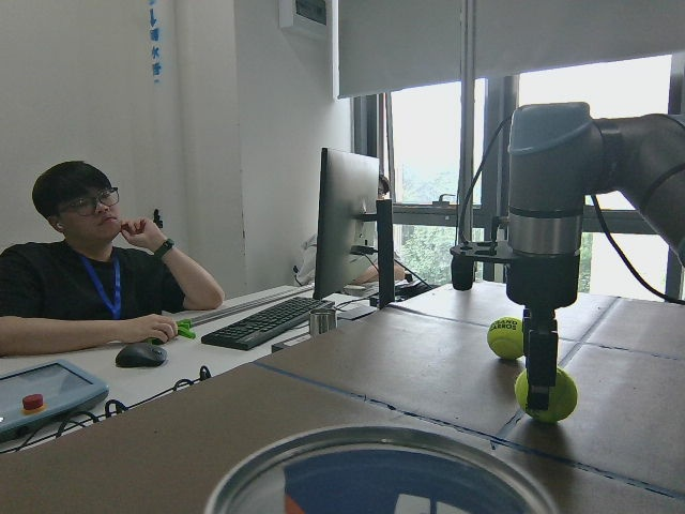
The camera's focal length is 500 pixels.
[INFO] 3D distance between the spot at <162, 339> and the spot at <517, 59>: 2033 mm.
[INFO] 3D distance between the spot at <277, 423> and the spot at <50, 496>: 234 mm.
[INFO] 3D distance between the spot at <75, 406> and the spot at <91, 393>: 38 mm.
